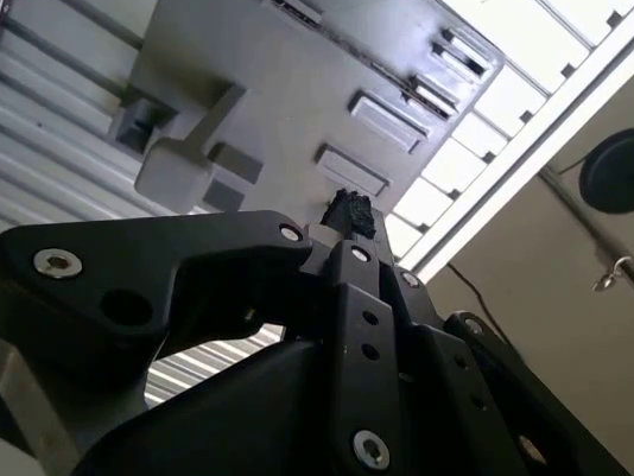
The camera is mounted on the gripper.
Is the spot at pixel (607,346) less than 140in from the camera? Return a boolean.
true

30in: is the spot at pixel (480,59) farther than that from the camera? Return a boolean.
false

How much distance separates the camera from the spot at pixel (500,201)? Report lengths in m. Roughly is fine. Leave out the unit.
0.37

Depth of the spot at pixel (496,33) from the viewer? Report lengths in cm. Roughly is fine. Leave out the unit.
31

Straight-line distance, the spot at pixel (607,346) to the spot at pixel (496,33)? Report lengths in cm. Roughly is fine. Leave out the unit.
156

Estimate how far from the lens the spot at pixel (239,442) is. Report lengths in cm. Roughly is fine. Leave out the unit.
6

